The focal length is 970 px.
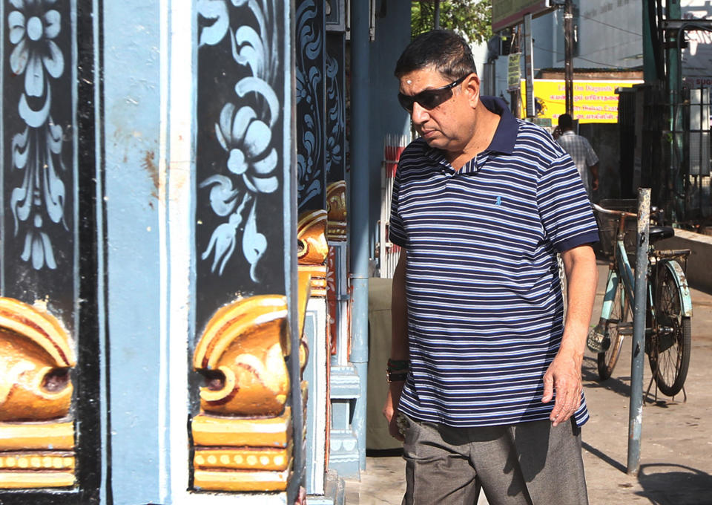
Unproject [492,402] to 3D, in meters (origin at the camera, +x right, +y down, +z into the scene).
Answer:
(0.39, 0.43, 2.77)

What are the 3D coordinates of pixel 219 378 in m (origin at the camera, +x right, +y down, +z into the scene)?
(-0.30, 0.27, 2.12)

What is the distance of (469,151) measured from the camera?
2.85 meters

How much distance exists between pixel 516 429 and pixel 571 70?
2394 cm

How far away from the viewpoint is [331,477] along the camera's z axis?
4543 mm

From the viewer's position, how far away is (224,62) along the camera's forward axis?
209 centimetres

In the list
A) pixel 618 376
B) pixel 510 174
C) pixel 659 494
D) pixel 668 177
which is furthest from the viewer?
pixel 668 177

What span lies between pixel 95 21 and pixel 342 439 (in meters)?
3.65

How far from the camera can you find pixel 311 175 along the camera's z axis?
448cm

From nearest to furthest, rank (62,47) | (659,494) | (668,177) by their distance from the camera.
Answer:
1. (62,47)
2. (659,494)
3. (668,177)

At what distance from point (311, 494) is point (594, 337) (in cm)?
354

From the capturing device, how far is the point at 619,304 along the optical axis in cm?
733

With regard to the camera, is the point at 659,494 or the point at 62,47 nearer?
the point at 62,47

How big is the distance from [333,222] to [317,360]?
3.58 ft

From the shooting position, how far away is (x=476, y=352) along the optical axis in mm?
2768

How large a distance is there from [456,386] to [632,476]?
299cm

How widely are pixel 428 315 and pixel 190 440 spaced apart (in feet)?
3.10

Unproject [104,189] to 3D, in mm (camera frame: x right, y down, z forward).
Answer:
(-546, -138, 2107)

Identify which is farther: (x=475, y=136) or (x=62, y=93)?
(x=475, y=136)

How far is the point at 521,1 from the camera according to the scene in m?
13.9

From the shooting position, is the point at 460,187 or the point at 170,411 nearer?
the point at 170,411

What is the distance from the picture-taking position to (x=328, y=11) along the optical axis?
5238 mm

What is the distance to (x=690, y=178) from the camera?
1691 centimetres
